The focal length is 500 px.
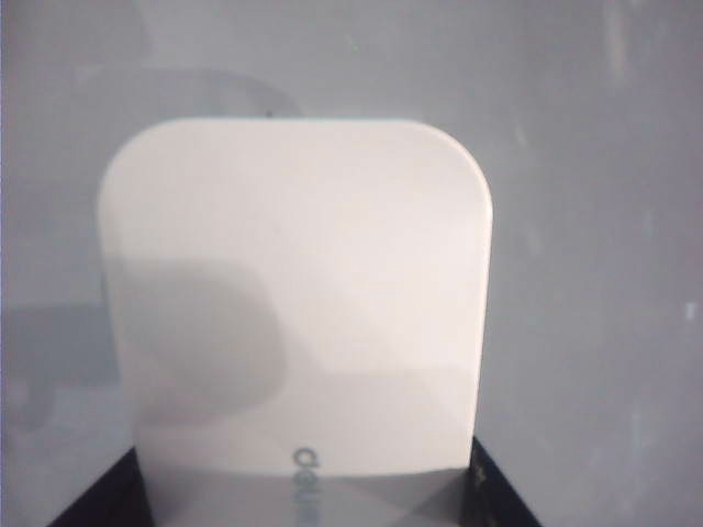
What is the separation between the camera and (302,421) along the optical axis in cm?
8.6

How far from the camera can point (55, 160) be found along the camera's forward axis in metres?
0.17

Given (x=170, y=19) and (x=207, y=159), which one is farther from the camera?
(x=170, y=19)

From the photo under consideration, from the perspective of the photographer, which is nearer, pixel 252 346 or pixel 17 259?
pixel 252 346

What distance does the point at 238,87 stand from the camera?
0.499ft

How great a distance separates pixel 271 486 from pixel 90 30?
153 mm

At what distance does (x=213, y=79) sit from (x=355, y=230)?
0.10 metres

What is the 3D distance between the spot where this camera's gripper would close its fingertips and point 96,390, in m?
0.11

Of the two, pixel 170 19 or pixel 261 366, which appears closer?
pixel 261 366

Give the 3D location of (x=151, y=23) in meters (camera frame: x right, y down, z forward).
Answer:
(-0.064, -0.074, 0.156)

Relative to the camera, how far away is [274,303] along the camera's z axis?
8.0 centimetres

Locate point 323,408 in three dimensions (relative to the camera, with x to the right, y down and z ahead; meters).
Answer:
(-0.006, 0.025, 0.086)

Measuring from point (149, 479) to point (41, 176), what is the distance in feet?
0.42

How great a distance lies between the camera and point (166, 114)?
0.518 ft

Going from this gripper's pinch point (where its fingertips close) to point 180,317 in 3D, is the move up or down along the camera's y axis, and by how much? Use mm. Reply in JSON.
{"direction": "up", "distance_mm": 28}

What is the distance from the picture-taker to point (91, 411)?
17.4 centimetres

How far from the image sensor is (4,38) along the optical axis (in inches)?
6.65

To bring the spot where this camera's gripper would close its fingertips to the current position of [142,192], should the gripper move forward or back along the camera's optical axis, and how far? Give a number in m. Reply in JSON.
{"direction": "back", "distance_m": 0.022}

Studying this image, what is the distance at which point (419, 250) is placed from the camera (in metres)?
0.08

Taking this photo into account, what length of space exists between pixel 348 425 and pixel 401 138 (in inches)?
1.93

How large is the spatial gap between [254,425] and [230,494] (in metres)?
0.01

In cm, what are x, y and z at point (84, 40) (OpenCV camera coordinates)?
(-8.8, -7.2, 16.2)

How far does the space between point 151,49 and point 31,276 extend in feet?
0.29

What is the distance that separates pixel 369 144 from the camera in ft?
0.24

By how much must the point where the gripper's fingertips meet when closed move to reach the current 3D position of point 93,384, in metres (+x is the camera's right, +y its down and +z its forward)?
(-0.082, 0.005, 0.078)
